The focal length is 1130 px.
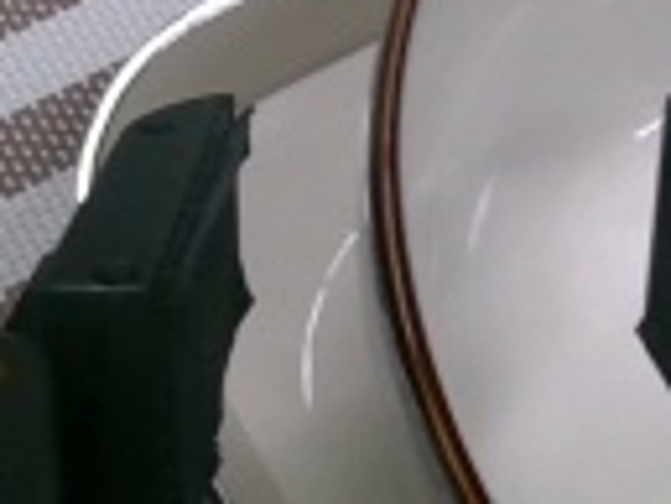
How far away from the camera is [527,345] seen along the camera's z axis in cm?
15.2

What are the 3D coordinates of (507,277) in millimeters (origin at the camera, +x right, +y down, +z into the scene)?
(23, 3, 151)

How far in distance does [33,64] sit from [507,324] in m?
0.078

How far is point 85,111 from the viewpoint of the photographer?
0.534 feet

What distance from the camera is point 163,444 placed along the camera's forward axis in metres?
0.079

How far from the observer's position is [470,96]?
4.69 inches

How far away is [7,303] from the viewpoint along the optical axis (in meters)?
0.153

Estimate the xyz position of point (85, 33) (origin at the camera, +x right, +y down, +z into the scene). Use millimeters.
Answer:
(-37, -33, 167)

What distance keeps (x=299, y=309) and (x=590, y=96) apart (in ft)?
0.161

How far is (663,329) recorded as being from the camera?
96 millimetres

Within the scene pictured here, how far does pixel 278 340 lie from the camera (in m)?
0.153

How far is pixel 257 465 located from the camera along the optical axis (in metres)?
0.147

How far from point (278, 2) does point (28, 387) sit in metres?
0.094

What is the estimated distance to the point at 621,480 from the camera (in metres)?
0.152

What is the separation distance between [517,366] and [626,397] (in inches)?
0.64

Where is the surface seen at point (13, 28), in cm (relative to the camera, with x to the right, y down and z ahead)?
(-4.8, -3.3, 16.6)

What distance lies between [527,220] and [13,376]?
88 mm
